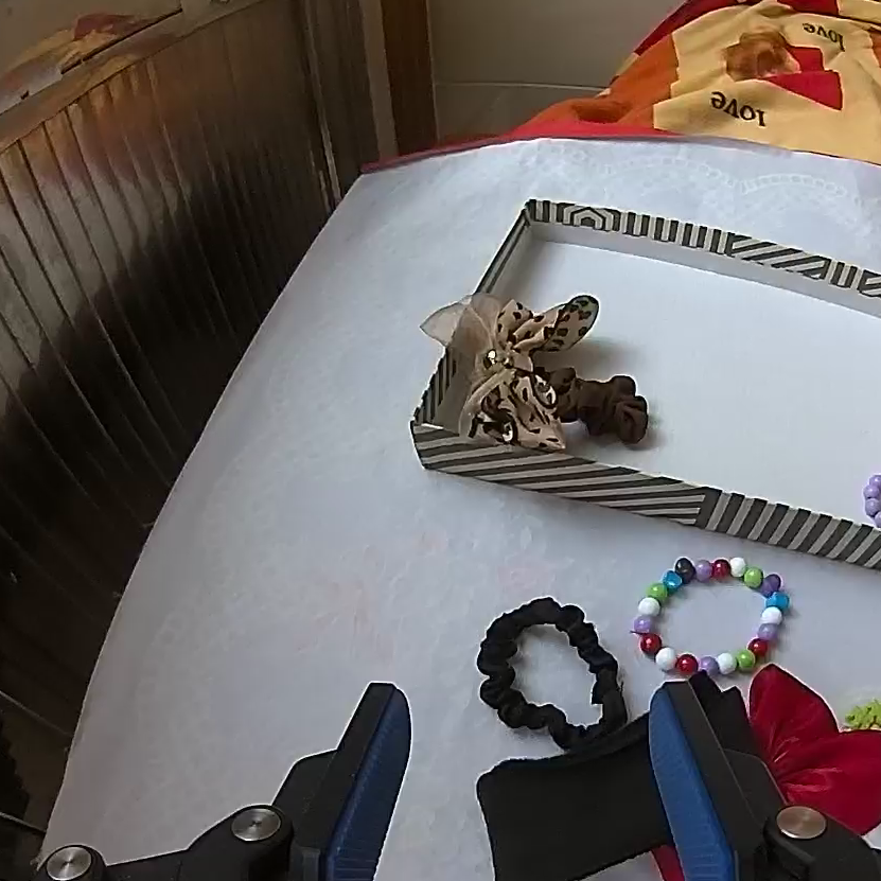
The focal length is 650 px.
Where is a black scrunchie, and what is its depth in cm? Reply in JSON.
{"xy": [498, 645], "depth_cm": 27.6}
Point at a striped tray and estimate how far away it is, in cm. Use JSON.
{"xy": [558, 473], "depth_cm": 31.3}
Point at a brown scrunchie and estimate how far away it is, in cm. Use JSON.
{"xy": [611, 405], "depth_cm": 33.8}
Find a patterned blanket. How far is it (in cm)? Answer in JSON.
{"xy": [793, 60], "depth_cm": 51.8}
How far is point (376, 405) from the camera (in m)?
0.368
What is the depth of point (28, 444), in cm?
31.8
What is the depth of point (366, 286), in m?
0.429
